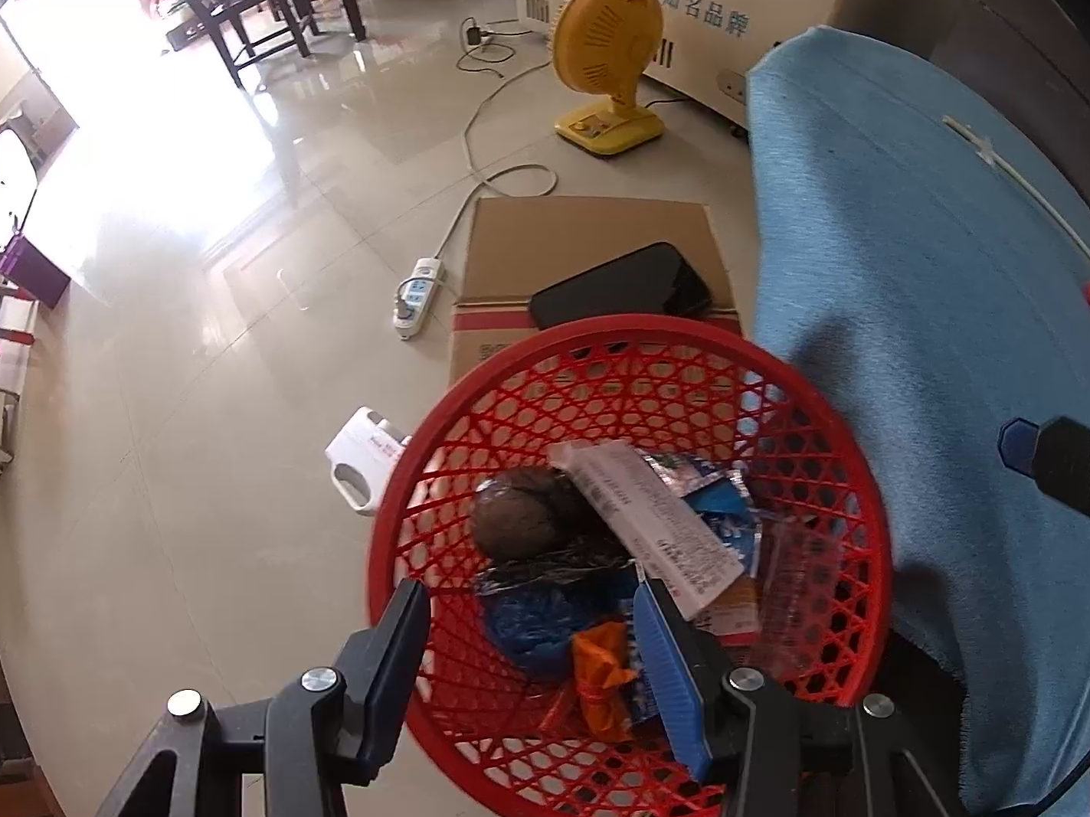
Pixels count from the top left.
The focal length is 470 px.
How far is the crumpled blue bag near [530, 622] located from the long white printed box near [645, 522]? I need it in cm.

About 7.7 cm apart.

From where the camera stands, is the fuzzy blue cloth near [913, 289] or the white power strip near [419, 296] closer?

The fuzzy blue cloth is nearer.

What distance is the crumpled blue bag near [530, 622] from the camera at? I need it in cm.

That's 23.2 cm.

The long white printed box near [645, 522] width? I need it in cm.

3.5 cm

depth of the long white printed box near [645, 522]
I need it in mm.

219 mm, roughly.

